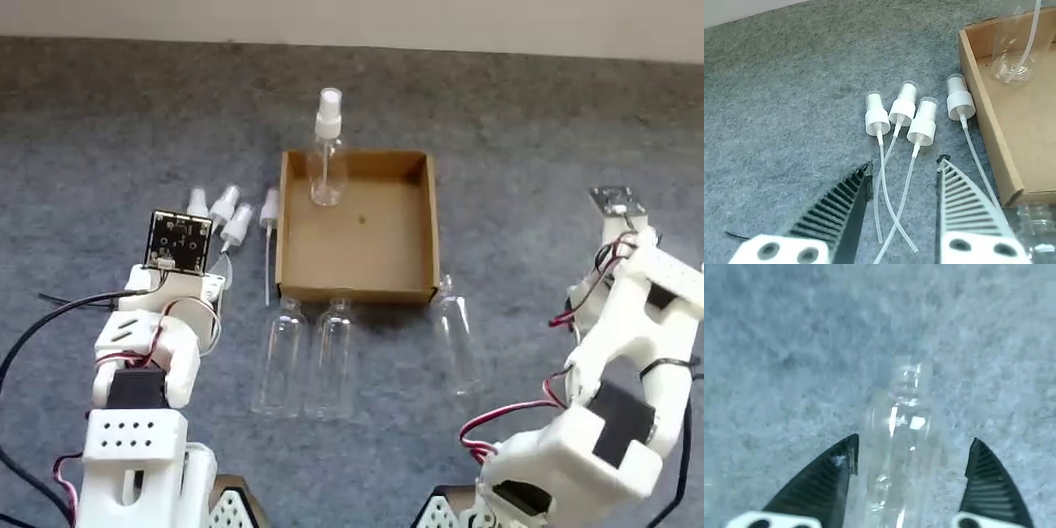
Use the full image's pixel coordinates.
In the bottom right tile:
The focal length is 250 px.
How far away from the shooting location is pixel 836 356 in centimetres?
13.3

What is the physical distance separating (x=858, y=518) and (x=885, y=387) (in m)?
0.10

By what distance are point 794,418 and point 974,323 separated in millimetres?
113

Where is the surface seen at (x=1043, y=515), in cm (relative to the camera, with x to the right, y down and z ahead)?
(11.2, 8.5, 17.6)

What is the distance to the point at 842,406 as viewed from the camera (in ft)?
0.47

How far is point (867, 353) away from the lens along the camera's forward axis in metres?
0.13

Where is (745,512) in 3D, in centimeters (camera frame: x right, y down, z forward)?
(-9.7, 8.0, 17.1)

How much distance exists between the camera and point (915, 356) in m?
0.13

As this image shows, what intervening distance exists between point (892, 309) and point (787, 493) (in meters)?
0.09

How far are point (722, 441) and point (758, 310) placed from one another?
0.08 metres

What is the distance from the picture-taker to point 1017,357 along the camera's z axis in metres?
0.14

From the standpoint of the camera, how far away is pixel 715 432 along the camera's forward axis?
14.8 cm

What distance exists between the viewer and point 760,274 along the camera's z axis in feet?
0.39

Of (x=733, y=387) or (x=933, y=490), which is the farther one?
(x=933, y=490)

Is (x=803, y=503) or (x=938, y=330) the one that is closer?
(x=803, y=503)

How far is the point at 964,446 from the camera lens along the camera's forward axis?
6.09 inches

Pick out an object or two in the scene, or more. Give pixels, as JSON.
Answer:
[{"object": "clear bottle", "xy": [897, 423]}]

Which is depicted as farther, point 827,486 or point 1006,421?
point 1006,421
